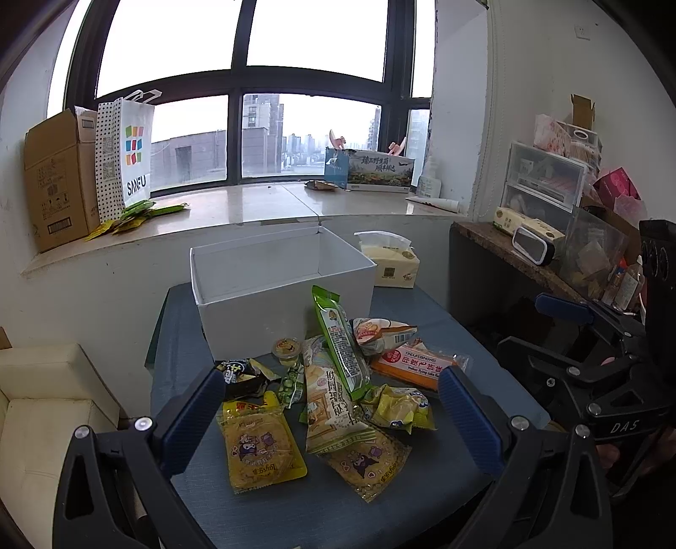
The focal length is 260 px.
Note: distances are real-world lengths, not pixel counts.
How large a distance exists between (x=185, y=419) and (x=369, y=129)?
1320 millimetres

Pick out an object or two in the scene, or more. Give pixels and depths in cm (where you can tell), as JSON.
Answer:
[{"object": "white sofa", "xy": [37, 397]}, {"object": "empty white box", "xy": [278, 292], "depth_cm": 35.1}, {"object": "blue table", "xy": [295, 503], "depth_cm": 21.1}, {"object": "long green packet", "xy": [340, 344], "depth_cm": 30.9}, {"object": "cluttered shelf", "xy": [545, 254], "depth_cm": 50.5}, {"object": "yellow packet", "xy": [298, 468], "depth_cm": 24.2}]

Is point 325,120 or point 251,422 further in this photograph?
point 325,120

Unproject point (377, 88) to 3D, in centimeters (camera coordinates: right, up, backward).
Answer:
(20.5, 95.1, -92.4)

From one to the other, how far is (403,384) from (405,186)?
2.907 ft

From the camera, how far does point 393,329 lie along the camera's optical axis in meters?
0.30

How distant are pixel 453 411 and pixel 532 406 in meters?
0.39

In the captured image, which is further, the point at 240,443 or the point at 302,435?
the point at 302,435

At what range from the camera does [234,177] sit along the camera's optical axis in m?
0.96

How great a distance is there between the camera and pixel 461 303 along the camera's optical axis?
1.06m

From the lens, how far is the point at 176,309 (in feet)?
1.56

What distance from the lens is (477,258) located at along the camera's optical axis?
3.084 ft

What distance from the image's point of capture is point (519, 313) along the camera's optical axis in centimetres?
116.5

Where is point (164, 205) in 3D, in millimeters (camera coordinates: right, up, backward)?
(-574, 297, -710)

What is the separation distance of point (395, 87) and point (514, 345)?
1.31 m

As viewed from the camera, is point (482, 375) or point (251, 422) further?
point (482, 375)

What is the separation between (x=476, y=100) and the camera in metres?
0.60

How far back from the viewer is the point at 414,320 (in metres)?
0.50
